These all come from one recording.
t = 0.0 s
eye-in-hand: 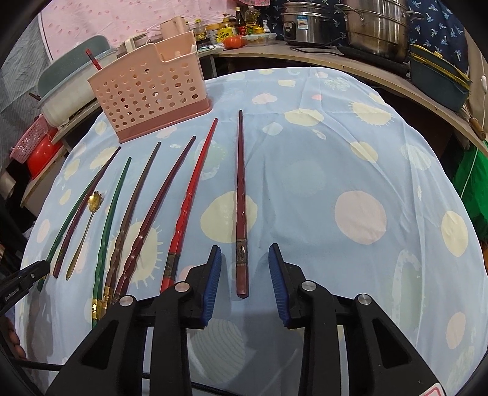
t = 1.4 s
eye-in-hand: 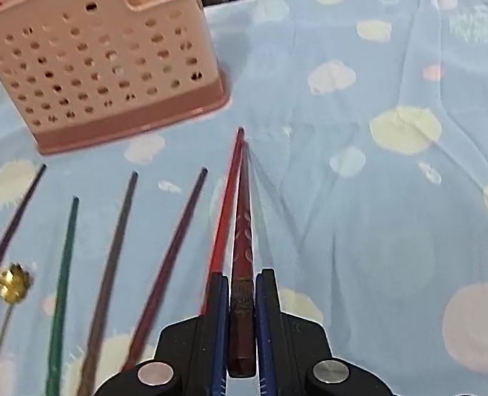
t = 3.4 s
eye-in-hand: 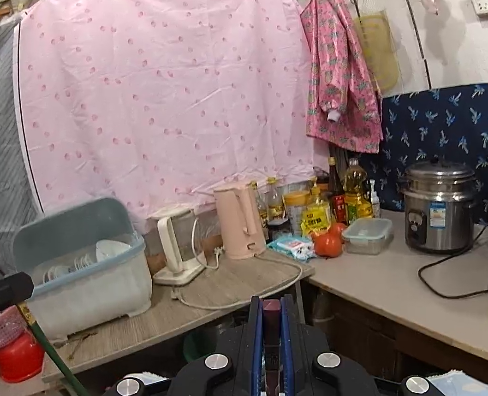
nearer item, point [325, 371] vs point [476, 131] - Point [325, 371].
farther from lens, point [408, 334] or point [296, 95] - Point [296, 95].
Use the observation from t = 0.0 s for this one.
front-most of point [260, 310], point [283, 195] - Point [260, 310].
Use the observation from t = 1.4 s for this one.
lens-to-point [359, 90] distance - 34.1 cm.
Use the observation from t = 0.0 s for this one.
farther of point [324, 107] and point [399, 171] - Point [324, 107].
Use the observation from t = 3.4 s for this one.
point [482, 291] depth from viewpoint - 48.1 cm.
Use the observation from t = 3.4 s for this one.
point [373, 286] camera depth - 66.8 cm.
